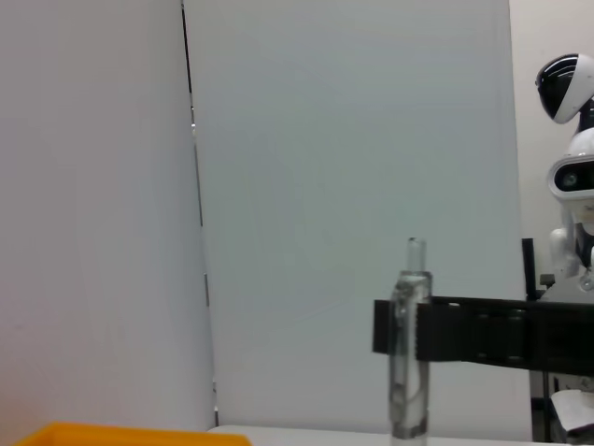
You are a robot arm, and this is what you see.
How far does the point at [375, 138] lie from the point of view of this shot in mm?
690 millimeters

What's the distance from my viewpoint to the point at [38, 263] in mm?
492 millimeters

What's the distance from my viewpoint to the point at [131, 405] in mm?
608 millimeters

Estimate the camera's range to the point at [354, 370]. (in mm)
721 millimeters

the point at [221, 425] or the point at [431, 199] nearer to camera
The point at [431, 199]

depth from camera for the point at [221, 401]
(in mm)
786 millimeters

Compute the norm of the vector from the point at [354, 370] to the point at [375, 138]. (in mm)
291 millimeters

